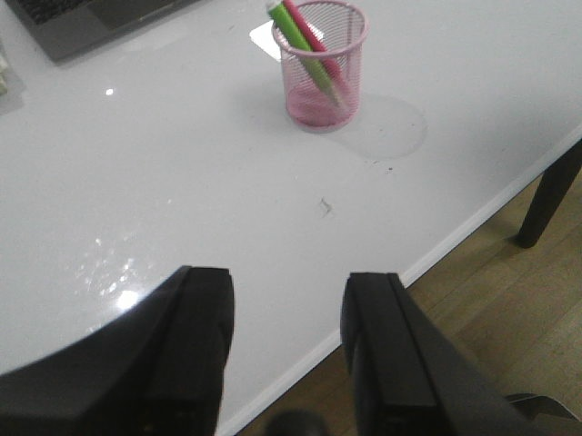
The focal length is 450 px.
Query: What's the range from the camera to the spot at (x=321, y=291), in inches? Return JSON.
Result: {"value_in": 14.2}
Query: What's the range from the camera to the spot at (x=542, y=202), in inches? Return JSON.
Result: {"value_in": 41.8}
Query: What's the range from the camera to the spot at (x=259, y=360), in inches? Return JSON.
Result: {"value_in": 13.1}
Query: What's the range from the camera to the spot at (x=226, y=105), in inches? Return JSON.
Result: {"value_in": 19.4}
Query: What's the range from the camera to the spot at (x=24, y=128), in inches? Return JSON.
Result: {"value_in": 19.4}
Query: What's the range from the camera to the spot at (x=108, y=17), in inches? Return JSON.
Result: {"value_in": 23.1}
